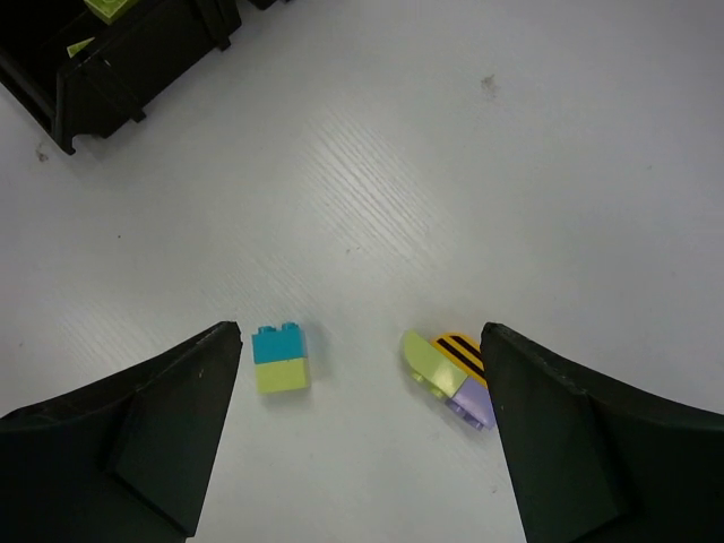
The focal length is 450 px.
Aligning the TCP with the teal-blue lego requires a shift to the left.
